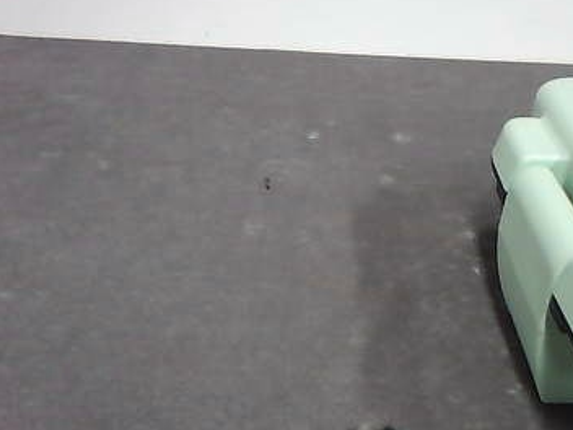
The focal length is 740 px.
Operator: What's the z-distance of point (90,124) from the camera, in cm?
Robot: 54 centimeters
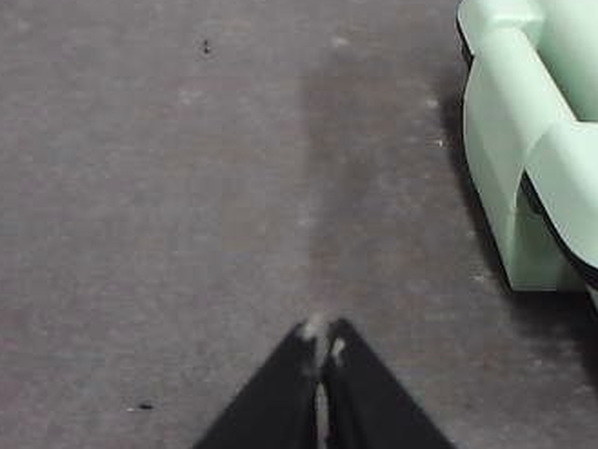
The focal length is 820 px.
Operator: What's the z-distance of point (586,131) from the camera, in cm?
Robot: 25 centimeters
